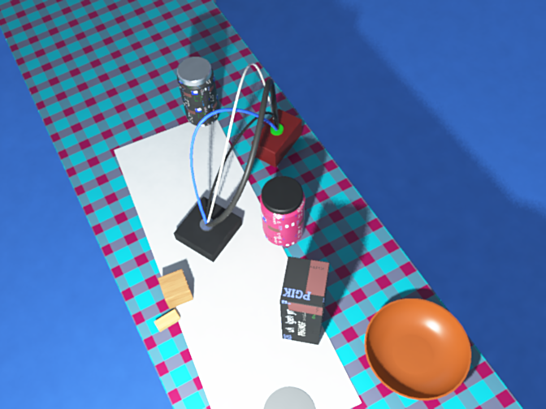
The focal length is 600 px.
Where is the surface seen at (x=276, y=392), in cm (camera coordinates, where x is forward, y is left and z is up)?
(104.0, -0.6, -32.3)

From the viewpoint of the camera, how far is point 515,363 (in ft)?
5.842

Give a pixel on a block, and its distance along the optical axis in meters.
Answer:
[167, 320], 1.100 meters

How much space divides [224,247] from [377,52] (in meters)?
1.491

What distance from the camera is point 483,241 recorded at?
1.979 m

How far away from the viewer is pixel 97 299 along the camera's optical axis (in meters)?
1.918

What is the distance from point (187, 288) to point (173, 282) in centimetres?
2.9

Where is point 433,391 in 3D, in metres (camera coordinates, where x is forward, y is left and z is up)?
(1.021, -0.266, -0.311)

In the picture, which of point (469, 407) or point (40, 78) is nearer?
point (469, 407)

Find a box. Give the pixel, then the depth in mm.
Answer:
(303,299), 928 mm

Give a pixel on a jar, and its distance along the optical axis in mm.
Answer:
(197, 90), 1231 mm

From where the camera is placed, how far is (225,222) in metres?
1.180

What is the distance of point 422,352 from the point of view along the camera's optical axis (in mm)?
1071

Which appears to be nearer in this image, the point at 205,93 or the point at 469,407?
the point at 469,407

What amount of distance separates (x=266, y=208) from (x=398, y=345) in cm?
33.5

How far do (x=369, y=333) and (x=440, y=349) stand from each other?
0.423 ft

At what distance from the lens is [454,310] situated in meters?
1.865

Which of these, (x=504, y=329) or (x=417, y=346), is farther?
(x=504, y=329)

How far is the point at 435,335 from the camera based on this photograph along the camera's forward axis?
108.2cm

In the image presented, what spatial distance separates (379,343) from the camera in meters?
1.074
